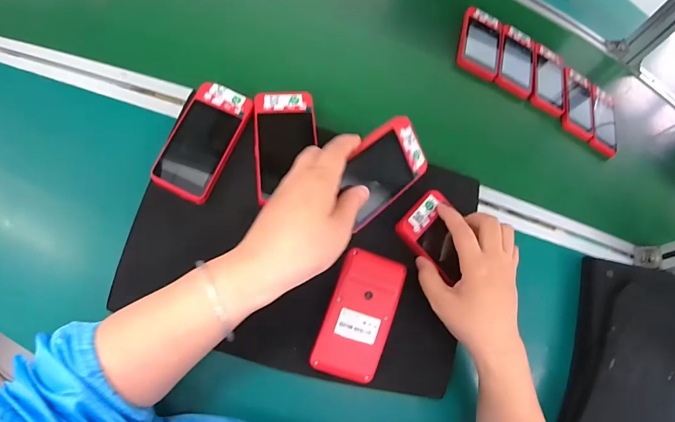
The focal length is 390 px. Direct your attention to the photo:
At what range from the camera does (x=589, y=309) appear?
0.415 metres

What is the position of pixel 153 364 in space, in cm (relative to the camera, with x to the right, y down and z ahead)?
(-12.3, 10.8, 23.0)

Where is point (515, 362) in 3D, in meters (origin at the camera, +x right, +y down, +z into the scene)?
(0.162, 0.140, 0.306)

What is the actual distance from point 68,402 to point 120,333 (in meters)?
0.066

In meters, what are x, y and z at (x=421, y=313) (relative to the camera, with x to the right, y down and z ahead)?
(0.084, 0.102, 0.369)

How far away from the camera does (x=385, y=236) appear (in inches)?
15.51

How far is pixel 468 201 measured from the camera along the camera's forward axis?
0.431 meters

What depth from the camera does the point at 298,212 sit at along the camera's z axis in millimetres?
278

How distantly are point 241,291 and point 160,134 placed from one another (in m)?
0.230

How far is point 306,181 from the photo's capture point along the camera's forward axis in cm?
29.4

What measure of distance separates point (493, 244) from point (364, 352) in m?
0.155

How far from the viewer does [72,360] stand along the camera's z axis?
0.208m

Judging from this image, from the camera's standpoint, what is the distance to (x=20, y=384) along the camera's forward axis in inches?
6.90

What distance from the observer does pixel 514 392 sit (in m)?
0.299

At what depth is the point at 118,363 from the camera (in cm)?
22.4

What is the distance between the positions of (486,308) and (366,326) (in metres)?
0.111
